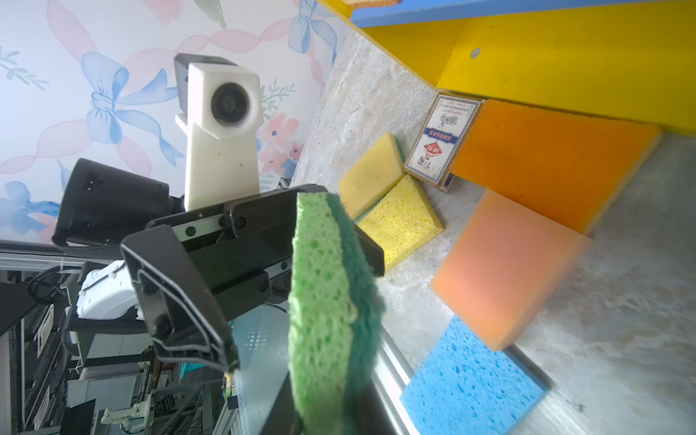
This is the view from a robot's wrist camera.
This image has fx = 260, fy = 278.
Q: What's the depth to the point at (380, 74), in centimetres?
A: 41.1 centimetres from the camera.
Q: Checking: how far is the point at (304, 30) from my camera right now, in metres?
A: Somewhere near 0.526 metres.
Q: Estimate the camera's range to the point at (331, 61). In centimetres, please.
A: 58.0 centimetres or so.
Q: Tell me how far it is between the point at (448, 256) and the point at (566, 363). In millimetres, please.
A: Estimated: 103 millimetres.
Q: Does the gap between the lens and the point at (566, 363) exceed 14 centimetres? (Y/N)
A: Y.
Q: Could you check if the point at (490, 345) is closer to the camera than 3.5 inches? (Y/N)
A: N.
